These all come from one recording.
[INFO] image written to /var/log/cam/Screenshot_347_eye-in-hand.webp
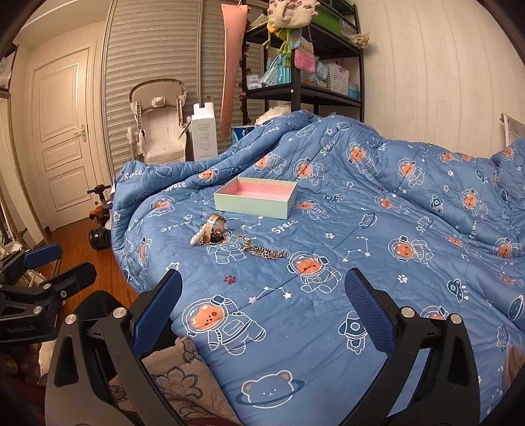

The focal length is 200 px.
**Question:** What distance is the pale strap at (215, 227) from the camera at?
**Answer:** 40.5 cm.

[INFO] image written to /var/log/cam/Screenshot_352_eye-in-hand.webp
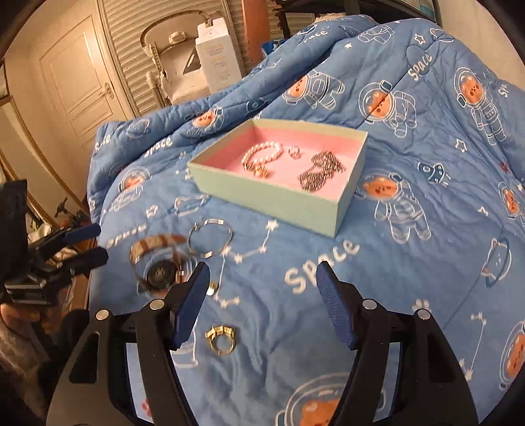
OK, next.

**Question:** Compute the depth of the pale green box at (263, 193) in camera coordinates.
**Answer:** 19.7 cm.

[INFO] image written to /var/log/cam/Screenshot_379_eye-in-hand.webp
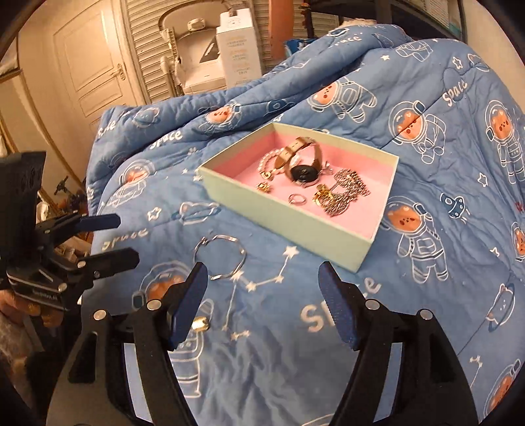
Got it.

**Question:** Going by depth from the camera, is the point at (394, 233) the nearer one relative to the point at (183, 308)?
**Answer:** No.

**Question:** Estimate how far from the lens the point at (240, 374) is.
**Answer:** 11.4 cm.

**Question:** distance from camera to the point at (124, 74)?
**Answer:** 127.7 cm.

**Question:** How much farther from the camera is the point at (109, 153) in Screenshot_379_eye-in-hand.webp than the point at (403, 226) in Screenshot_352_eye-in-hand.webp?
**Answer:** 13.6 cm.

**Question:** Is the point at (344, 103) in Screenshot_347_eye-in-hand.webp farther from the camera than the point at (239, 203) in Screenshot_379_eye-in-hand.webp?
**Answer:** Yes.

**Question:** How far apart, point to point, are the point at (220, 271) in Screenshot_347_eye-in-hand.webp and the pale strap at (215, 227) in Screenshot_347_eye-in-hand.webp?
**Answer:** 11.3 cm.

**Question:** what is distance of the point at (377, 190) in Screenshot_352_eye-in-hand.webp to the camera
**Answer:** 21.1 cm.

